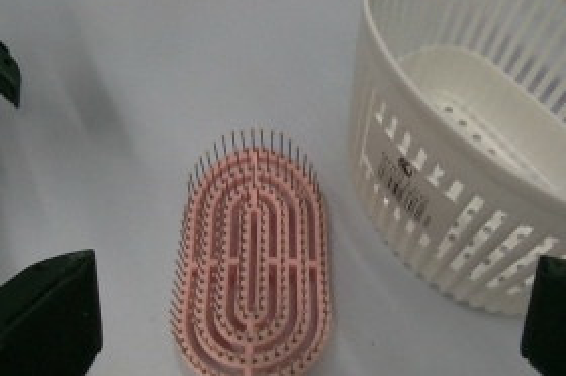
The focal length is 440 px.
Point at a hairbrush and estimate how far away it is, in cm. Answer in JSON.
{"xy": [257, 255], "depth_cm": 20.9}
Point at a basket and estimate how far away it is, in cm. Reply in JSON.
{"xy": [488, 193], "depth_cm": 13.2}
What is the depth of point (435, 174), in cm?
15.3
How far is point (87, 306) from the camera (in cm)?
7.2
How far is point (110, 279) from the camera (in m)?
0.221
